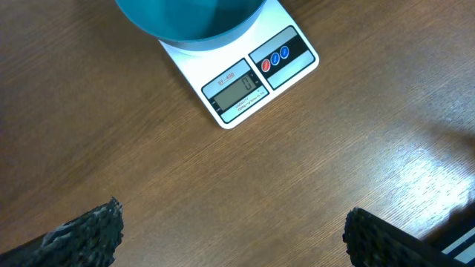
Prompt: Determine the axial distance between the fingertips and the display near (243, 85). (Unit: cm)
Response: Around 22.6 centimetres forward.

